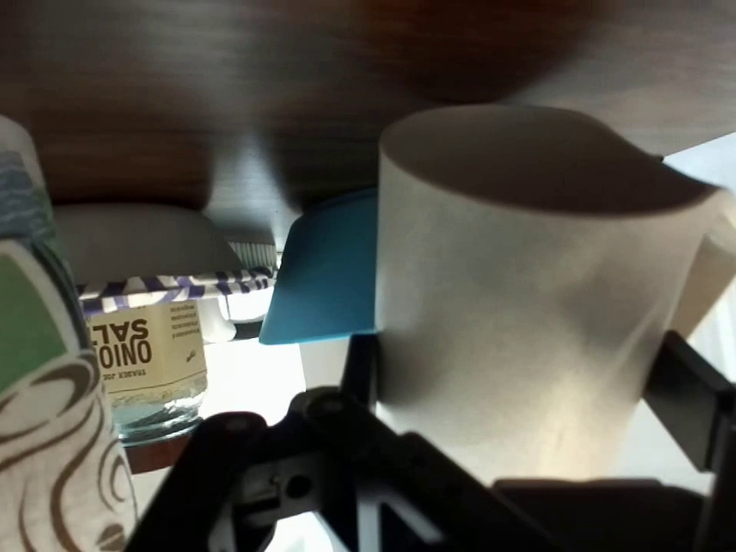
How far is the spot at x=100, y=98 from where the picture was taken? roughly 0.125 m
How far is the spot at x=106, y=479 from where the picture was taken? roughly 0.125 m
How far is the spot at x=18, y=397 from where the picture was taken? roughly 0.112 m
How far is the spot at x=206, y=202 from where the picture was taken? roughly 0.243 m
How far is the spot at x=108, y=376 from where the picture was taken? roughly 0.245 m
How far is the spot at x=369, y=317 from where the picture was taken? roughly 0.220 m
